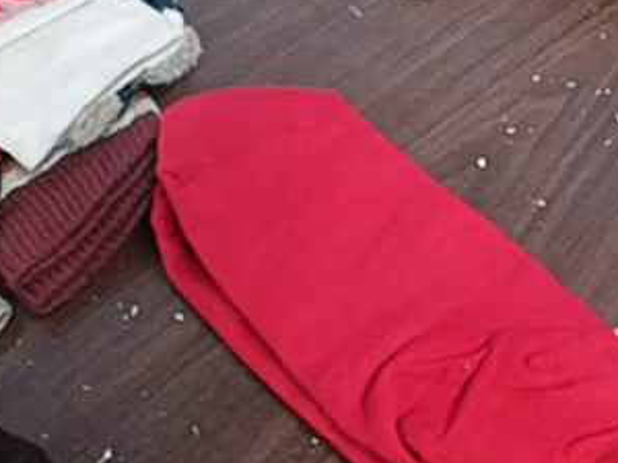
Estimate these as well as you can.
So which is further, the point at 429,317 or the point at 528,1?
point at 528,1
Work out how far the point at 392,169 is from the point at 429,317. (in m)
0.055
Range to the point at 299,9? (in m)
0.300
Q: distance between the point at 299,9 and the point at 528,1? (in m)
0.106
the depth at the point at 93,342? (in m)
0.206
Find the distance between the point at 285,31 and the camera. (in m)
0.290
Quick sanity check: the point at 5,48 more than 0.1 m out from the camera? Return a boolean.
True
If I'm looking through this camera, how far away is the point at 392,169? (in m)
0.227
